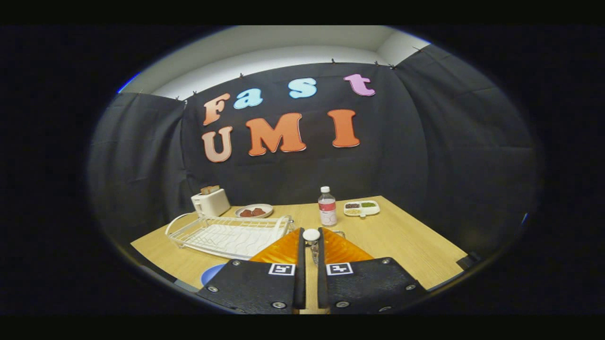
<question>In this picture, how far from the camera is the white spoon near x=312, y=234, in millimeters? Answer in a sentence.</question>
<answer>The image puts the white spoon near x=312, y=234 at a depth of 125 millimeters.</answer>
<question>Compute the depth of the white toaster near x=211, y=201 in camera coordinates. (Unit: millimeters) Answer in a sentence.</question>
<answer>The white toaster near x=211, y=201 is at a depth of 661 millimeters.</answer>
<question>Work out how far the spot at x=399, y=109 is from the camera's viewpoint. (Unit: millimeters) Answer in a sentence.</question>
<answer>The spot at x=399, y=109 is at a depth of 744 millimeters.</answer>
<question>Work out how far the white divided tray near x=361, y=208 is from the camera's viewpoint. (Unit: millimeters) Answer in a sentence.</question>
<answer>Looking through the camera, the white divided tray near x=361, y=208 is about 670 millimeters away.</answer>
<question>Find the depth of the wooden table near x=401, y=241. (Unit: millimeters) Answer in a sentence.</question>
<answer>The camera is separated from the wooden table near x=401, y=241 by 374 millimeters.</answer>
<question>From the camera, how far is the white cap near x=325, y=190, in millimeters? Answer in a sentence.</question>
<answer>Measured from the camera, the white cap near x=325, y=190 is 545 millimeters away.</answer>
